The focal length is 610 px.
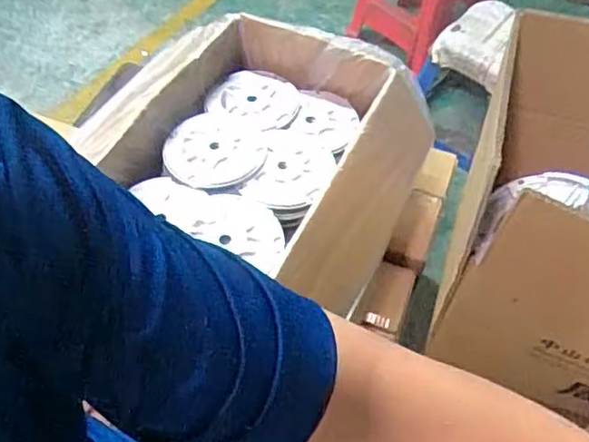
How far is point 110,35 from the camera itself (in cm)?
203.5

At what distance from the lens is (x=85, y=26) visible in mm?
2052

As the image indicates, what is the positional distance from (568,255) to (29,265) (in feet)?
1.468

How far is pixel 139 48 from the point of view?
199.4 cm

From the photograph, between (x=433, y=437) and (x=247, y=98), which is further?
(x=247, y=98)

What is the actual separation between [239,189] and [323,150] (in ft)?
0.469

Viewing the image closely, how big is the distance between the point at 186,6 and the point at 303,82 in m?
1.360

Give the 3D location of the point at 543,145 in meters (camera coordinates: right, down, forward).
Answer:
(0.303, -0.092, 0.772)

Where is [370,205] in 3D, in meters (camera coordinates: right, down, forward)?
(0.091, -0.018, 0.739)

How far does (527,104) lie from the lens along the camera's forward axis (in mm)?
736

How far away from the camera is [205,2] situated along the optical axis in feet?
7.014

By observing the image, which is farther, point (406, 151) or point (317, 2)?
point (317, 2)

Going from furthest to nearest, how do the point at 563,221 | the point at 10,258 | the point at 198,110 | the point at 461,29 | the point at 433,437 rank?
the point at 461,29 > the point at 198,110 > the point at 563,221 > the point at 433,437 > the point at 10,258

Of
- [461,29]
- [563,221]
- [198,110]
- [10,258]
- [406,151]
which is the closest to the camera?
[10,258]

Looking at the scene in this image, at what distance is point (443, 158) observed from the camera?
3.513 ft

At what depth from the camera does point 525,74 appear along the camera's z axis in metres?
0.701

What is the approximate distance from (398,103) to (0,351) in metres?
0.665

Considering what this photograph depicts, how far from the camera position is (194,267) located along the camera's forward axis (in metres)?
0.283

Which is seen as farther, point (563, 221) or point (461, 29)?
point (461, 29)

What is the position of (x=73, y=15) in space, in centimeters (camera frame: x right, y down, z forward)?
(-76.1, -70.9, 206.2)

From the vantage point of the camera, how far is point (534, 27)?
64.2 cm

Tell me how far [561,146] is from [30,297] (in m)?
0.698

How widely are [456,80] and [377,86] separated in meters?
1.147
